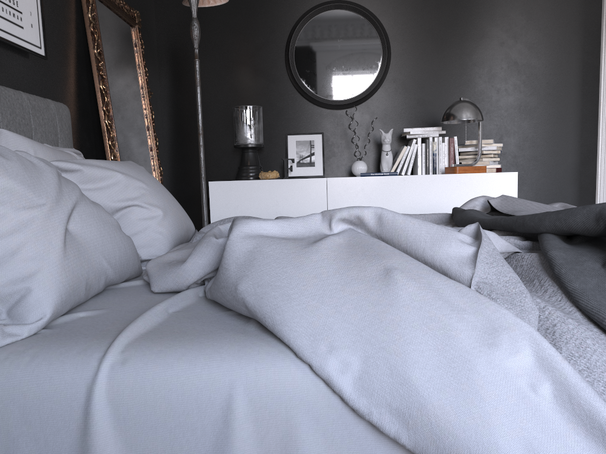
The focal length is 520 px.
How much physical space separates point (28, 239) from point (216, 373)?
56 centimetres

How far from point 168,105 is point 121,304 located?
368 centimetres

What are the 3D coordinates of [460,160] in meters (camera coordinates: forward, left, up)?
(4.49, -1.35, 0.66)

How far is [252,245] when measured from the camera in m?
1.19

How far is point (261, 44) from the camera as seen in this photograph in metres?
4.61

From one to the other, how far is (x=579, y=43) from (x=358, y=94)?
1951 mm

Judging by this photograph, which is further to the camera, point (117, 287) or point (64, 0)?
point (64, 0)

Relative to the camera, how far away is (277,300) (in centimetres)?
104

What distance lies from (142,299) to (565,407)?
3.36ft

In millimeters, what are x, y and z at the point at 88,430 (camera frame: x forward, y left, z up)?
(958, 391, -353)

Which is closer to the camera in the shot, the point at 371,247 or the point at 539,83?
the point at 371,247

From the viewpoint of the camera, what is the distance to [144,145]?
389 centimetres

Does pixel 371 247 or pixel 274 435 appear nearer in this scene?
pixel 274 435

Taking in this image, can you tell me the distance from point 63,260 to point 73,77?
7.19 ft

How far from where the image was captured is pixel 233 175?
187 inches

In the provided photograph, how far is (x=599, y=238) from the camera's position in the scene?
4.07ft

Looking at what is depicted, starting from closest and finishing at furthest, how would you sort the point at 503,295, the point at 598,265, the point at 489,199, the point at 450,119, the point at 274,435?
the point at 274,435, the point at 503,295, the point at 598,265, the point at 489,199, the point at 450,119

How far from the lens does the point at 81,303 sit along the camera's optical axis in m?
1.38

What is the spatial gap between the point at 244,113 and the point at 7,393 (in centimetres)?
367

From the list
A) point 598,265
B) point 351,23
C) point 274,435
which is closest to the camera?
point 274,435

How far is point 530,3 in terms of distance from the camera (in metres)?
4.52

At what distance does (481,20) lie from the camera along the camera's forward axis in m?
4.54

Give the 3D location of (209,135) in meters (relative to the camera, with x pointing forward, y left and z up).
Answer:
(4.72, 0.84, 0.92)
